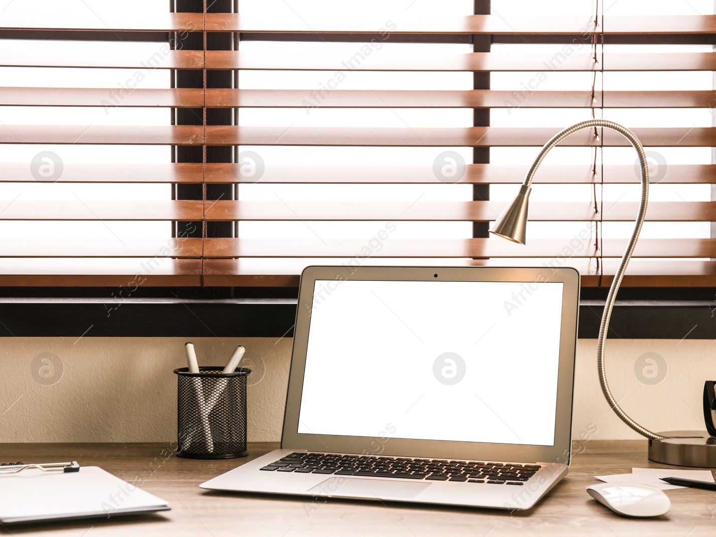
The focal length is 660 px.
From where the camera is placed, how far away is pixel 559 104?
4.20ft

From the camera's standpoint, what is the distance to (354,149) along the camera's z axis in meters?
1.34

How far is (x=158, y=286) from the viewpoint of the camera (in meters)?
1.29

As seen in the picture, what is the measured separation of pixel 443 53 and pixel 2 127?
85 centimetres

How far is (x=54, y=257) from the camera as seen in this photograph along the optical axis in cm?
127

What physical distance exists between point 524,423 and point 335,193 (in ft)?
1.94

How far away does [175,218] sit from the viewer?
4.16ft

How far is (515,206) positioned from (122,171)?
736 millimetres

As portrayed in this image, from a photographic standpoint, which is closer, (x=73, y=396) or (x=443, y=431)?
(x=443, y=431)

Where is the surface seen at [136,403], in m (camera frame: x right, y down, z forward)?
(-0.42, 0.26, 1.26)

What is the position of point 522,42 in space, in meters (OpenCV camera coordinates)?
(0.33, -0.46, 1.35)

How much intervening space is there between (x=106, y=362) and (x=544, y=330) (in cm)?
80

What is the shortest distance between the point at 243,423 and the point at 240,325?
0.20 metres

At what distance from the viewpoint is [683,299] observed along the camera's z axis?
1348 millimetres

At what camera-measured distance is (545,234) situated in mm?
1329

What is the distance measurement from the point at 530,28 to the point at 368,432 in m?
0.82

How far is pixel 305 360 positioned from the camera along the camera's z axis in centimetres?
112

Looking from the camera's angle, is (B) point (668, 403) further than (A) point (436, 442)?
Yes

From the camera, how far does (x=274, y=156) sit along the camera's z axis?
1.32 m

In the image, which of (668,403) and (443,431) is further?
(668,403)

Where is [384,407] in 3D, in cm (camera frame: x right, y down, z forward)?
(4, 22, 107)
